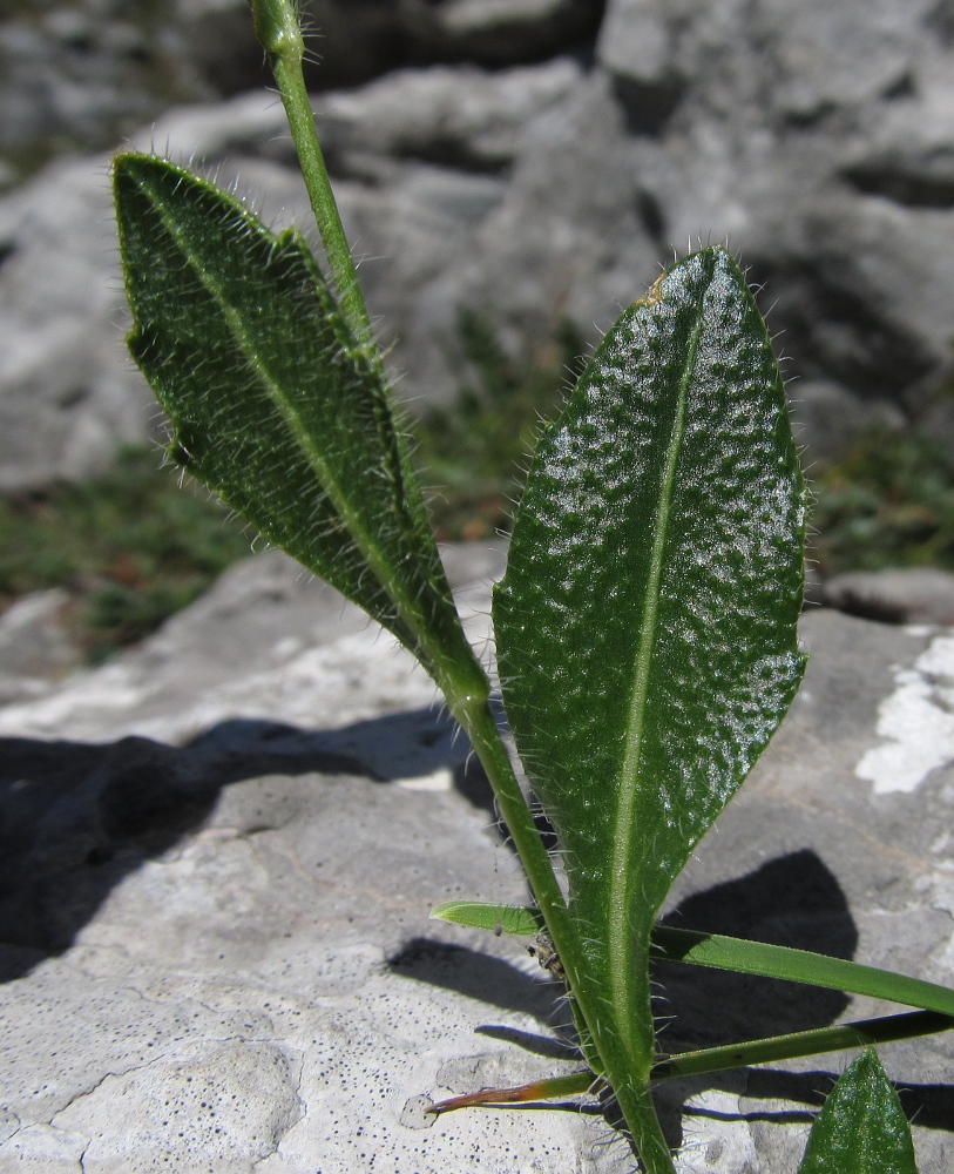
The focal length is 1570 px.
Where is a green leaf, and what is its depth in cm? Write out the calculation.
Position in the image: (653, 607)
Endpoints: (629, 1065), (705, 249)
Size in pixels = √((705 - 629)² + (1065 - 249)²) = 820 px
Real size ≈ 3.5 cm
Distance from the camera = focal length × real size / size in pixels = 1570 × 3.5 / 820 = 6.7 cm
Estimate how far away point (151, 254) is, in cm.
6.3
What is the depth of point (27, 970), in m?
0.078
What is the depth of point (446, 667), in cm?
6.6
